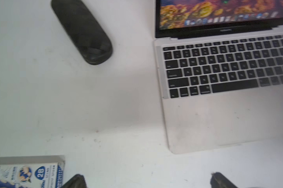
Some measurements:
In which direction and by how much should the end effector translate sideways to align with the laptop at (x=227, y=71)? (in inches)
right: 6.1
Still short of the laptop at (x=227, y=71) after the jaws advance 20 inches straight ahead?
No.
In the gripper's frame, what's the up/down move from the current aim to the laptop at (x=227, y=71)? (in inches)
up: 1.1
